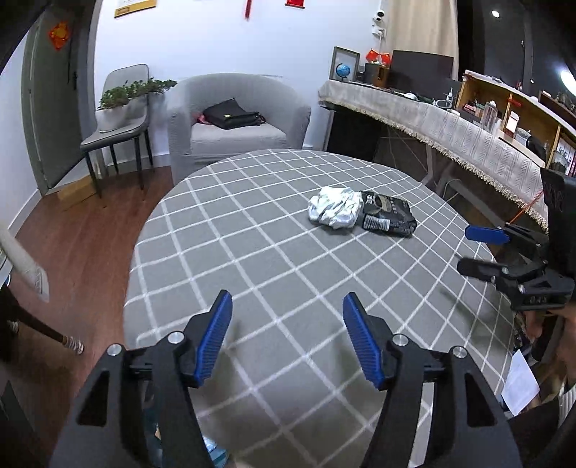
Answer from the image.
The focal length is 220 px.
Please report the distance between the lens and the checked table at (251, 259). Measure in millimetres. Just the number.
189

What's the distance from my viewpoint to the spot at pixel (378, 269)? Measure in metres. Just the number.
0.198

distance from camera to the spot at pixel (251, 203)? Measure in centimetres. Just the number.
25.2

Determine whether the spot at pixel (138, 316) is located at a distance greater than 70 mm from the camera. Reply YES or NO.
YES

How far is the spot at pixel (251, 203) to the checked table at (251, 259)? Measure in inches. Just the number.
3.4

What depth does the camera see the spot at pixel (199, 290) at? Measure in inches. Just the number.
6.2

